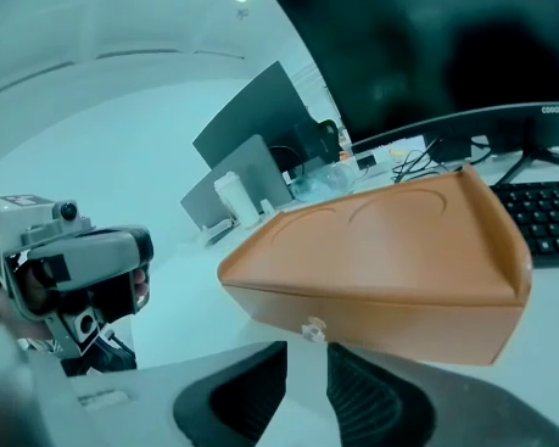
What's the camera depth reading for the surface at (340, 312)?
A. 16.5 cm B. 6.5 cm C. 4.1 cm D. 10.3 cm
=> D
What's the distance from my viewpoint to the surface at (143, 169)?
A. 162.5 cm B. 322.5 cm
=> A
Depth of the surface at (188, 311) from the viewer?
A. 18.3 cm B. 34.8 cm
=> B
